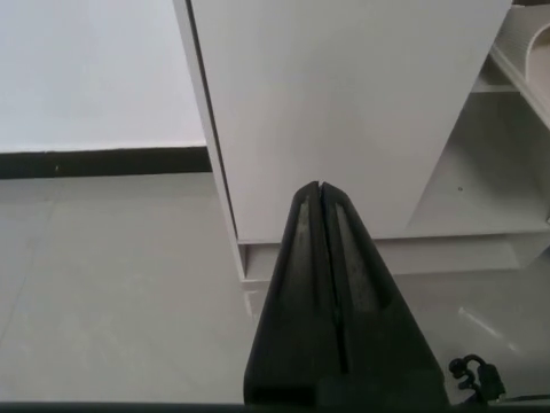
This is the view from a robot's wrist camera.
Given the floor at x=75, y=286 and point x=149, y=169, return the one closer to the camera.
The floor at x=75, y=286
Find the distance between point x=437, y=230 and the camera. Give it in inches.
~23.1 inches
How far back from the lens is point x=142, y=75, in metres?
~0.675 metres
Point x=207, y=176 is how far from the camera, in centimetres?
~84.9 centimetres
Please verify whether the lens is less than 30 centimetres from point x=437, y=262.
No
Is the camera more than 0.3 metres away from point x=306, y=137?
Yes
